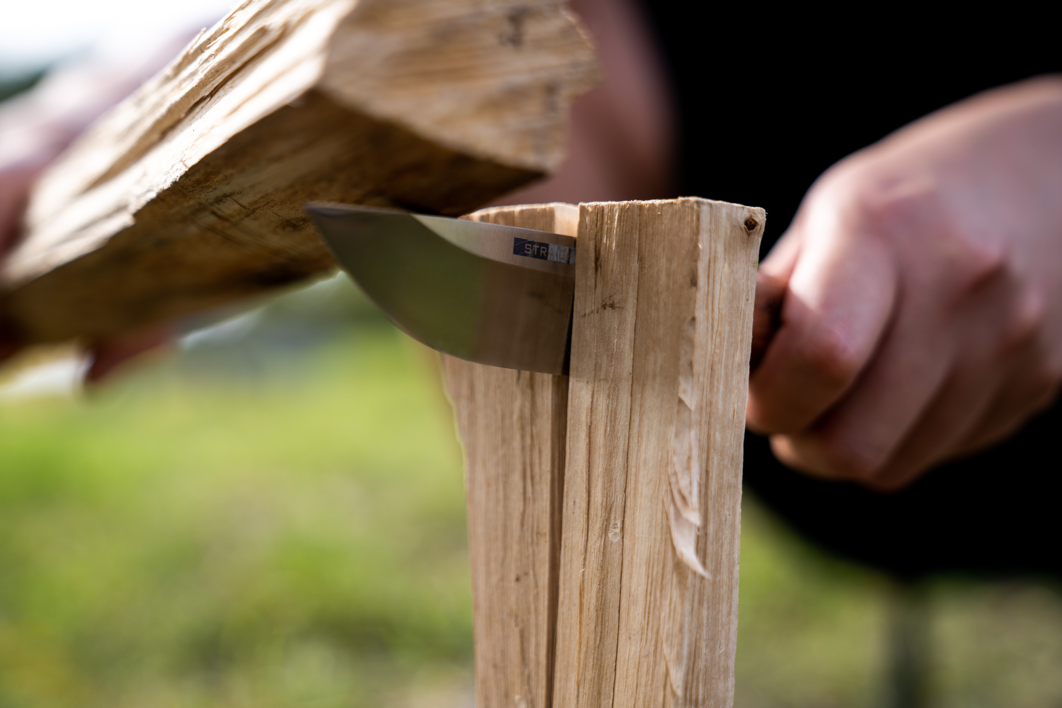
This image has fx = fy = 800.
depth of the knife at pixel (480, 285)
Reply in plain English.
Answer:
Approximately 20.7 cm.
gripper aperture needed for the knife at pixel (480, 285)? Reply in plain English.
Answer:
roughly 3.5 cm
